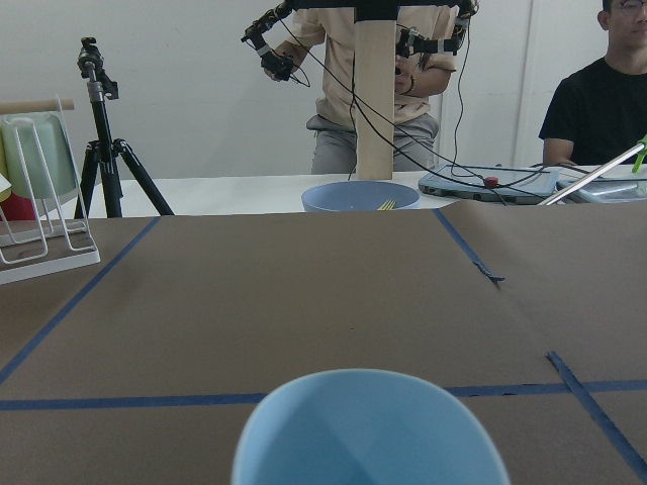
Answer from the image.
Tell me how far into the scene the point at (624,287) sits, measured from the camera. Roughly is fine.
about 44 cm
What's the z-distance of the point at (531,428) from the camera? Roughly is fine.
about 28 cm
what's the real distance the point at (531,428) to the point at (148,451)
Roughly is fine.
about 23 cm
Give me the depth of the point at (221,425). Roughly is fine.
about 29 cm
